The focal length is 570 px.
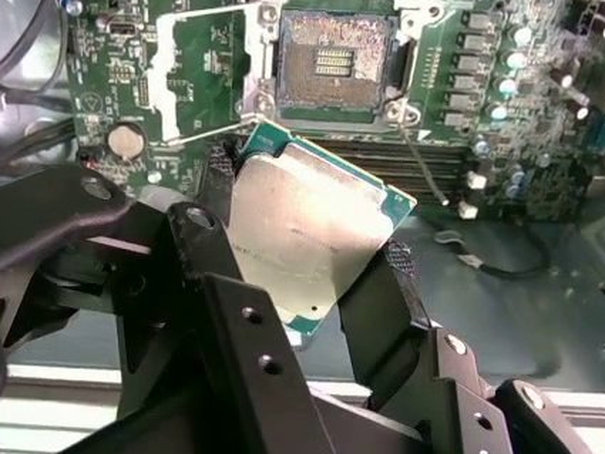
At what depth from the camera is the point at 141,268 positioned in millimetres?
109

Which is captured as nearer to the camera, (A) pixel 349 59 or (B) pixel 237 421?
(B) pixel 237 421

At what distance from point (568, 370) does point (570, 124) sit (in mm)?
143

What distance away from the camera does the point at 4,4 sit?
0.29 meters

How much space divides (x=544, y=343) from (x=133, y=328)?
0.750 feet

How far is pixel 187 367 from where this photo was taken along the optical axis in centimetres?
8.9

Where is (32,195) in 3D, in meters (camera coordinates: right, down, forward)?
(-0.046, -0.005, 0.093)

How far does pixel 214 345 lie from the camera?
0.261 feet

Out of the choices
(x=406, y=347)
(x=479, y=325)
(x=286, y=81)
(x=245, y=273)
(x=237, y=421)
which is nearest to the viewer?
(x=237, y=421)

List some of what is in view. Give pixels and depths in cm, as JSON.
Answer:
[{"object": "cpu cover", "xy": [194, 61], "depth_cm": 30.2}]

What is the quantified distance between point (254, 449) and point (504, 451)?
0.153ft

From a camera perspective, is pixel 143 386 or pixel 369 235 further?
pixel 369 235

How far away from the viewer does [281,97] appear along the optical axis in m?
0.31

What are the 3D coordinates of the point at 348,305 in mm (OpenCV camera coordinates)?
(12, 21, 153)

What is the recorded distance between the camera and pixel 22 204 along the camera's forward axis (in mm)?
89

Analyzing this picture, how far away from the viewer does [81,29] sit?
290 millimetres

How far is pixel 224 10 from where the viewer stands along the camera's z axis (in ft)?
0.93

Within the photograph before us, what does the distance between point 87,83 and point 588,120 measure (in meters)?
0.28
